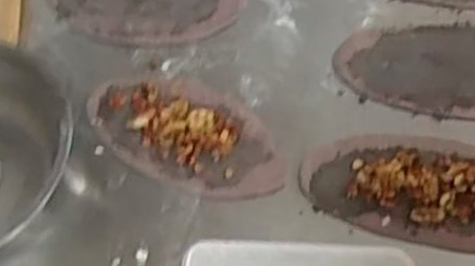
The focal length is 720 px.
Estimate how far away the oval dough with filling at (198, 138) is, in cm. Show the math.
Endpoints: (90, 96), (286, 174)
Physical size ~ 16.8 cm
Apparent size = sqrt((286 - 90)**2 + (174 - 96)**2) = 211 px
Distance = focal length * physical size / apparent size = 720 * 16.8 / 211 = 57.3 cm
